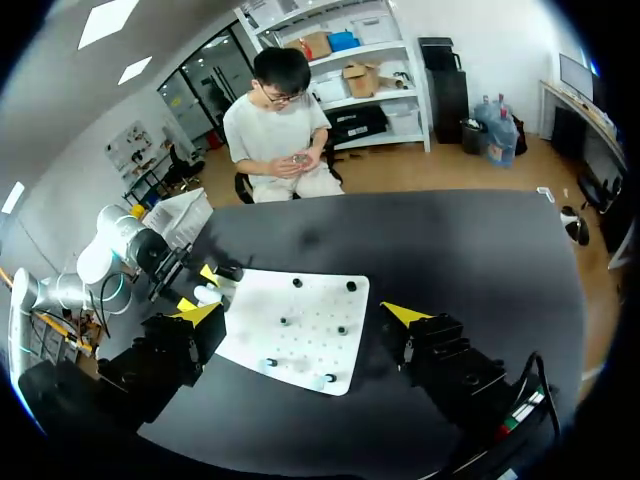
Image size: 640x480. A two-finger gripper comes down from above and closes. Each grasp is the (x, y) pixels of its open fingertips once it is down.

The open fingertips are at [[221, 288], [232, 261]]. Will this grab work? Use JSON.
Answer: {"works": false, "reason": "blocked"}

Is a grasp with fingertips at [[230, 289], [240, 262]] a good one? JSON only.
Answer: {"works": true}

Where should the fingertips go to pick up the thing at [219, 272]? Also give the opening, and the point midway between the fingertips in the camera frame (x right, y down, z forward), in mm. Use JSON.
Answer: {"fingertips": [[229, 289], [238, 262]], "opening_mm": 58, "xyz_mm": [-134, 76, 360]}

